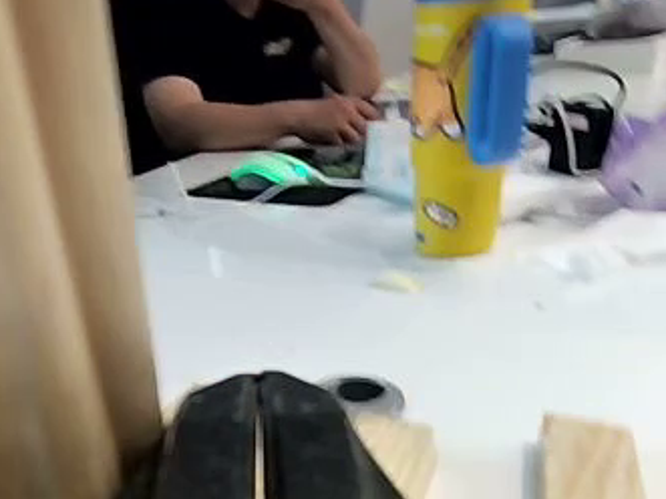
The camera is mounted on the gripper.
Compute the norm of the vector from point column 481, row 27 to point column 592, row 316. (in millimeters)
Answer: Just about 208 millimeters.
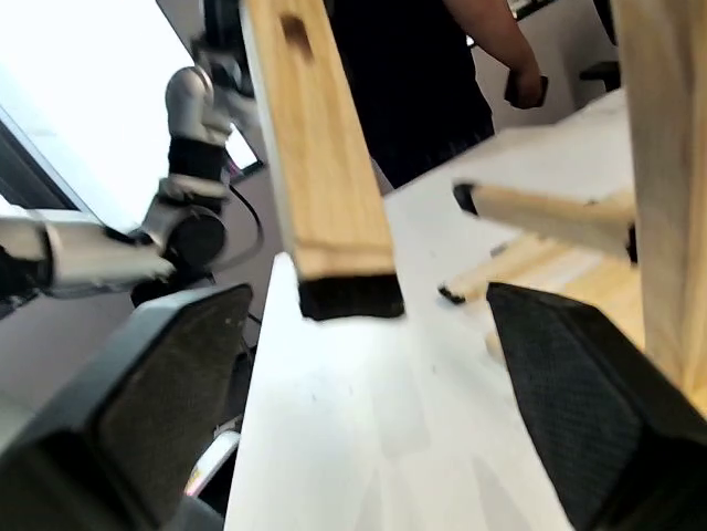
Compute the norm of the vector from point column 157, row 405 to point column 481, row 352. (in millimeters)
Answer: Just about 276 millimeters.
